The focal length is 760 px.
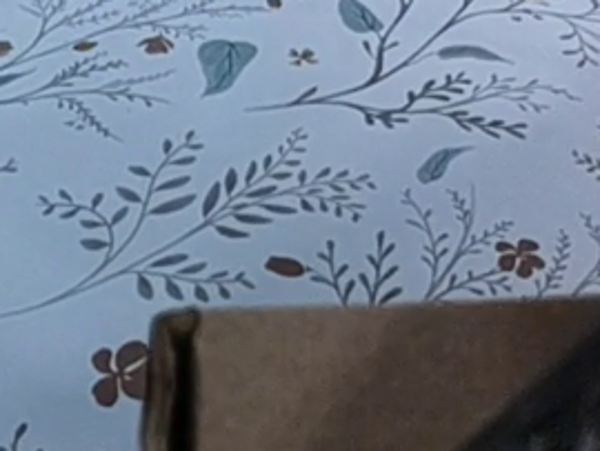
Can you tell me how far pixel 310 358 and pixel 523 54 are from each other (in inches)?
9.31

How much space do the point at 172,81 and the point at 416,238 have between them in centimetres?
9.5

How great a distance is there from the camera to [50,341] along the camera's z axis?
0.533ft

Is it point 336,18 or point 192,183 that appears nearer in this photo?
point 192,183

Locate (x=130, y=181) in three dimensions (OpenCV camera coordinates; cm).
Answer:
(-4.6, -1.2, 20.1)

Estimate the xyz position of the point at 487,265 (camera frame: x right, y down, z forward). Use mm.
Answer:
(49, 10, 192)

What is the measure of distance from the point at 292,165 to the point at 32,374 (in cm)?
9.3

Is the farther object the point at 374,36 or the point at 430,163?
the point at 374,36

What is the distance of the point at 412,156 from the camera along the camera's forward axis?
21.9 centimetres

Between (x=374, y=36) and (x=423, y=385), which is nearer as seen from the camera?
(x=423, y=385)

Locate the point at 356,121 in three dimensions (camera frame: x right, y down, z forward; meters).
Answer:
(0.017, -0.032, 0.229)

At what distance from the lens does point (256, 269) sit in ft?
0.603

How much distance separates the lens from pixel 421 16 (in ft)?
0.910

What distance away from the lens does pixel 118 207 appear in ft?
0.635

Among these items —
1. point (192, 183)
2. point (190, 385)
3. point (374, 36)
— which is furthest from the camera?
point (374, 36)

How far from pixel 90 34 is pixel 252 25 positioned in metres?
0.058

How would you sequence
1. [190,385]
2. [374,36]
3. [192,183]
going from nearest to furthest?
1. [190,385]
2. [192,183]
3. [374,36]

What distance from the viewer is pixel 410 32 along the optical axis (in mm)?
269

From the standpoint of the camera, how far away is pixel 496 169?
0.717ft

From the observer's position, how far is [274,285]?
18.1 centimetres

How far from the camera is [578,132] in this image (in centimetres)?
23.7

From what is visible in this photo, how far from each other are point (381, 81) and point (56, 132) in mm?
105

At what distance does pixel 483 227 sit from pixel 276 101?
0.248 ft
